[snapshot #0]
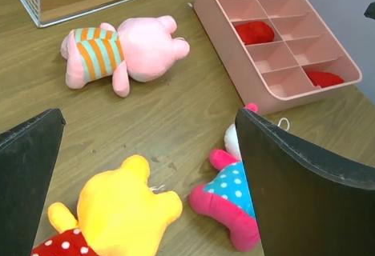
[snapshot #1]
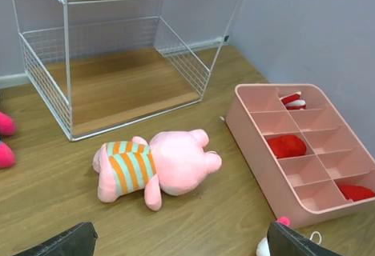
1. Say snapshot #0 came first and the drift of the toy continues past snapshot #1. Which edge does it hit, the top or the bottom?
the bottom
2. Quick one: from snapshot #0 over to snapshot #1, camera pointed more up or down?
up
